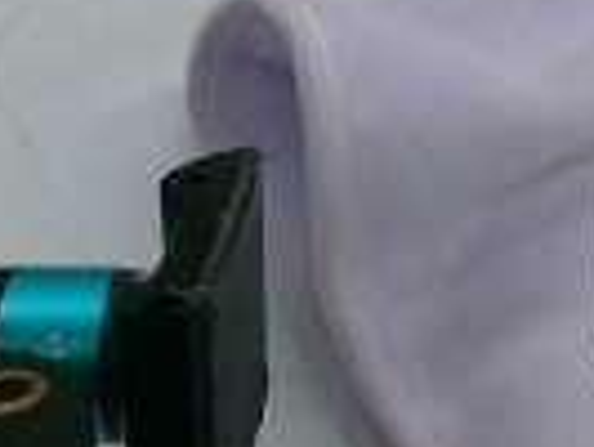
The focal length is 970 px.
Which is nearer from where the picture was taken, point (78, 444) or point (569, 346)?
point (78, 444)

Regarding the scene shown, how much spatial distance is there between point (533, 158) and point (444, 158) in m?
0.02

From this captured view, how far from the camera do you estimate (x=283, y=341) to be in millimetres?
194

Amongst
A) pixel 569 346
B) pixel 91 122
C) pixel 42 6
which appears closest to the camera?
pixel 569 346

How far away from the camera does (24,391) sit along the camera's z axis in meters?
0.07

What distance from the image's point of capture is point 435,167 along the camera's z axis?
0.659 ft

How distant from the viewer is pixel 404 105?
0.640 feet

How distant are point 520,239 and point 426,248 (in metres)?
0.02

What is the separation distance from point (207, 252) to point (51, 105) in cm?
15.6

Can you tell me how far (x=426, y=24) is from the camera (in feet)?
0.77

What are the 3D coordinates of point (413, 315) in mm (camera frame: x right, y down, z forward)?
(24, 18, 195)

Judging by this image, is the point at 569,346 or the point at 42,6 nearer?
the point at 569,346

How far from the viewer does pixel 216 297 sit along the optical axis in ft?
0.26

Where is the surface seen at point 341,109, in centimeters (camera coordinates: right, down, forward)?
(0.9, -2.2, 18.8)

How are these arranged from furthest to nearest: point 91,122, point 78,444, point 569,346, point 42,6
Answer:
point 42,6, point 91,122, point 569,346, point 78,444

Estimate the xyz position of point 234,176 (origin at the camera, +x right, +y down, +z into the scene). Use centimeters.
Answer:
(-0.6, -0.5, 10.4)

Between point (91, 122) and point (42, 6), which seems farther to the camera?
point (42, 6)

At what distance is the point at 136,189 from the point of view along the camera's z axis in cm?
21.5

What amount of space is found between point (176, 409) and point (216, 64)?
15.3cm

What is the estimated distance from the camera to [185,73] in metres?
0.23

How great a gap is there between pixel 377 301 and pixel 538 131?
0.06 meters

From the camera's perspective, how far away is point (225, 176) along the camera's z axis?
4.10 inches
